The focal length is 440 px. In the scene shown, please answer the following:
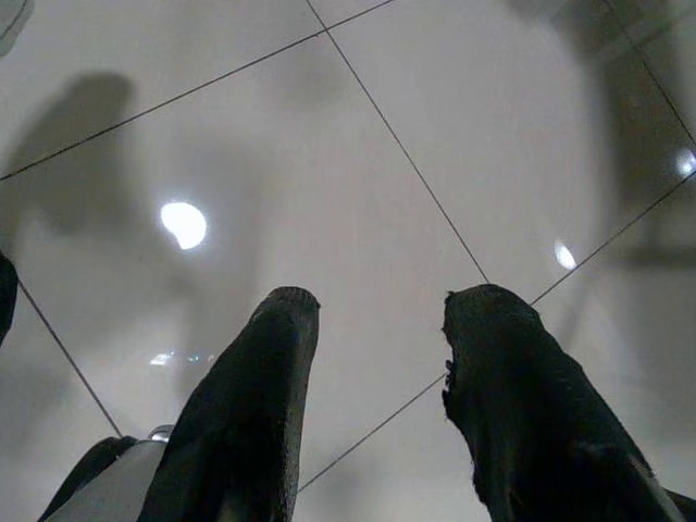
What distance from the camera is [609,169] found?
2.826 ft

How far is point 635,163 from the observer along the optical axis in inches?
34.33

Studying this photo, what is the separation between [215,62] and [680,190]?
92.9cm

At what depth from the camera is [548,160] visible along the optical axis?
33.01 inches

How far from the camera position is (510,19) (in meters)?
0.87

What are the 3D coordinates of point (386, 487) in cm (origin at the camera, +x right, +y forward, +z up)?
(5.8, 64.2, -34.3)

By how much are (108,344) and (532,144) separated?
79.2 centimetres

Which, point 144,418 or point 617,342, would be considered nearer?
point 144,418

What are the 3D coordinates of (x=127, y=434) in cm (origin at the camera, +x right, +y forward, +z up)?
(-29.0, 57.7, -23.8)

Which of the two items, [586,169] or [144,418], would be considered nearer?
[144,418]

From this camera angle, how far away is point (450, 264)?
735mm

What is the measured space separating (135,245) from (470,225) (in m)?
0.54

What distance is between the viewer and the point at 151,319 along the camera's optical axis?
0.61 m

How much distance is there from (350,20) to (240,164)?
33.6 centimetres

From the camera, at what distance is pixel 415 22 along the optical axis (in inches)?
31.87

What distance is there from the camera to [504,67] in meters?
0.85

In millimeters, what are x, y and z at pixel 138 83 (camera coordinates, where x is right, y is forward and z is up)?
(-311, 652, 256)

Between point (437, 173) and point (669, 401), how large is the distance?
63.9 centimetres

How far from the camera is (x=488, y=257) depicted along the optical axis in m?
0.76

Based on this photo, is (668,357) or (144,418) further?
(668,357)

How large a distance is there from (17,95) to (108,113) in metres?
0.11
